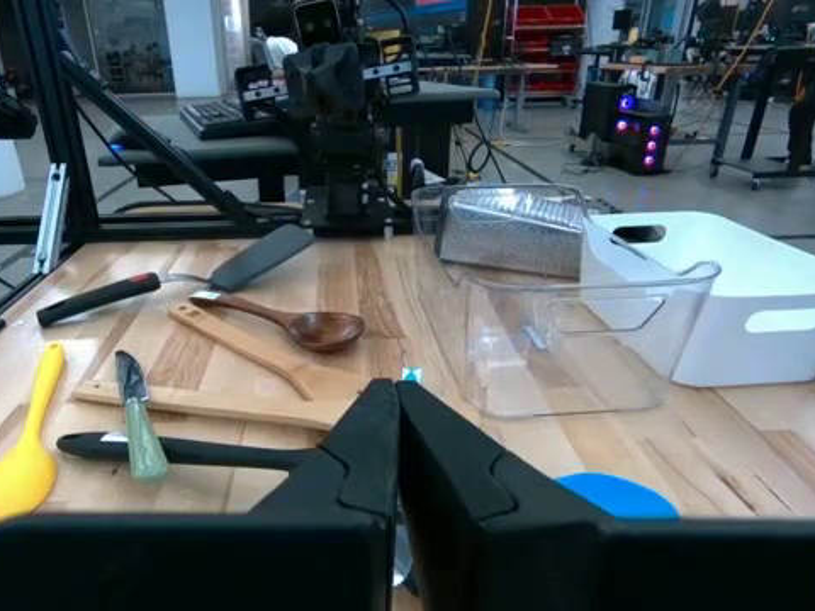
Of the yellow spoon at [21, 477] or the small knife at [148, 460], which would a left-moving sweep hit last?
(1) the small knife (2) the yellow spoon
(2)
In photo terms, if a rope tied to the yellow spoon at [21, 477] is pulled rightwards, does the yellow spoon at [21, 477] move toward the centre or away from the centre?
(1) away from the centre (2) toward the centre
(2)
